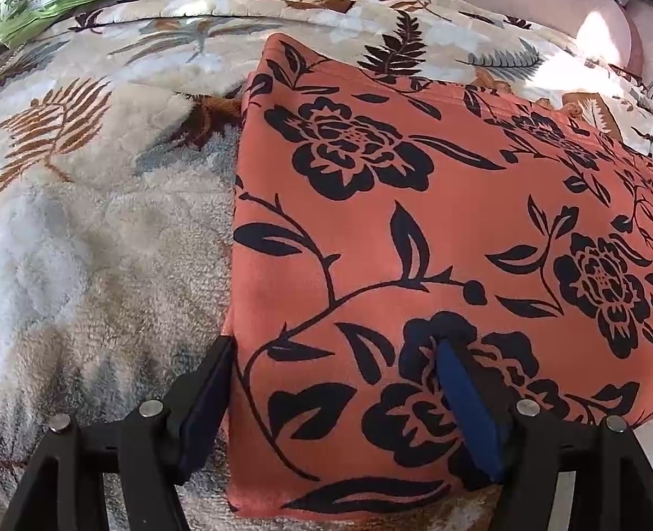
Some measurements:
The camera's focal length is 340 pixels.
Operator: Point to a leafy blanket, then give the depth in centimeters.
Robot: (63, 234), 12 centimetres
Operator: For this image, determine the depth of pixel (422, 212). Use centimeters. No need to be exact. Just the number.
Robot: 13
